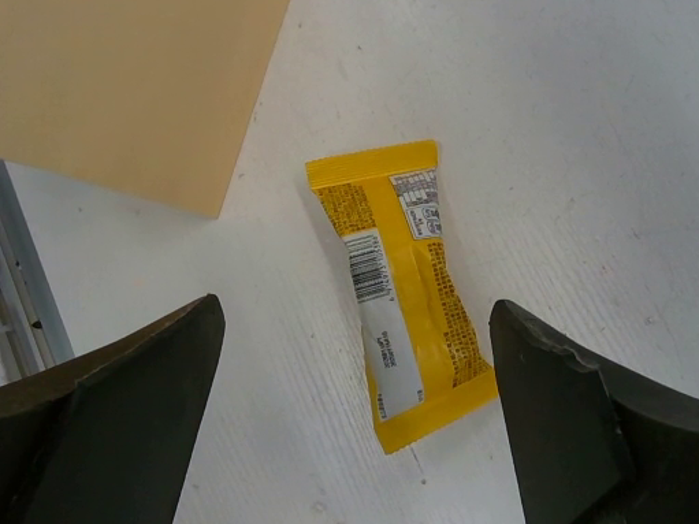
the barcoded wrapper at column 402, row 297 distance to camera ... 23.8 cm
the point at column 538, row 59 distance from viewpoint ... 26.0 cm
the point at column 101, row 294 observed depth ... 31.2 cm
